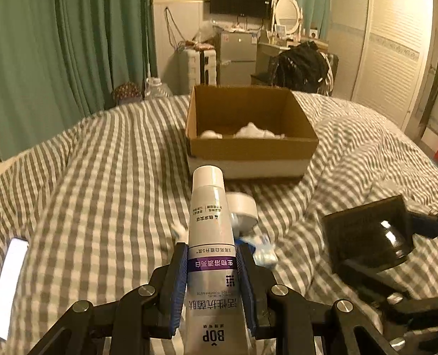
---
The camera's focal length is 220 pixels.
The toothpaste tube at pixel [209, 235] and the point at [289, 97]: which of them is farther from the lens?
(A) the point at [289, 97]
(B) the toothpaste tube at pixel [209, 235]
(A)

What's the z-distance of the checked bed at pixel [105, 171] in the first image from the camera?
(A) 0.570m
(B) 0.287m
(B)

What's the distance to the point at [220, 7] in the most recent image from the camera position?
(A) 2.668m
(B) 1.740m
(B)

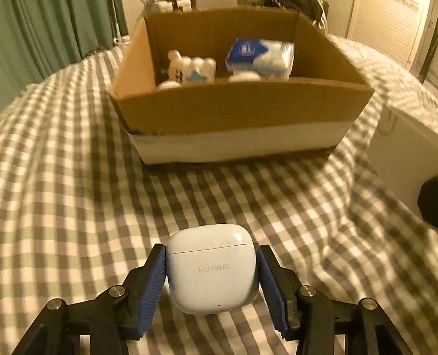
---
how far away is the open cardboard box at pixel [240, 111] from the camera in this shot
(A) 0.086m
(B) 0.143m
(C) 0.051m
(B)

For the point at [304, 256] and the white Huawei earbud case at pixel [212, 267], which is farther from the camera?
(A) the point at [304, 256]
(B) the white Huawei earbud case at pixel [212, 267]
(A)

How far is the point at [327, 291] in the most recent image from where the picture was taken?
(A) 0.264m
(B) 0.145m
(B)

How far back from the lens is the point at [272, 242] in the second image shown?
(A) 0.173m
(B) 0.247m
(A)

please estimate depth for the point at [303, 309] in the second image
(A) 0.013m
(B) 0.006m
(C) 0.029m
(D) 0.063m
(D)

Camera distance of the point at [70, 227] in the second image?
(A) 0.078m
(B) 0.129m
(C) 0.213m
(B)

